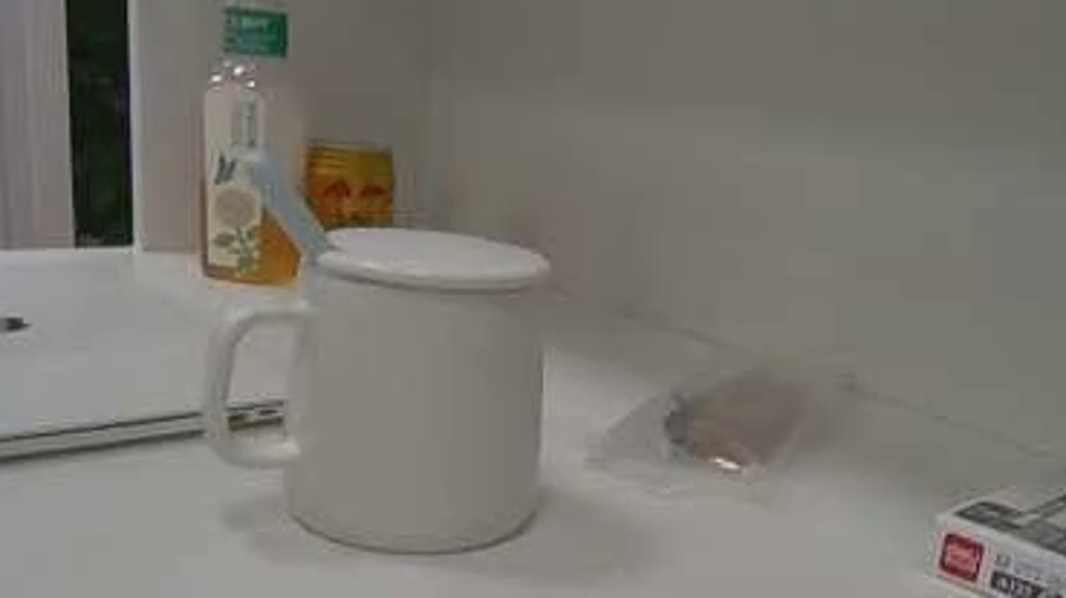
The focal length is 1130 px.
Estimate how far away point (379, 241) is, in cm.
39.7
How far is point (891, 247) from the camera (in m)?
0.616
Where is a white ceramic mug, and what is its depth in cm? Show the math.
Pixel: (408, 452)
Endpoints: (207, 381), (542, 396)
Apparent size = √((542 - 207)² + (396 - 381)²) = 335 px
Actual size ≈ 11.2 cm
Depth = focal length · actual size / apparent size = 1130 · 11.2 / 335 = 37.8 cm
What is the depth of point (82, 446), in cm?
44.5
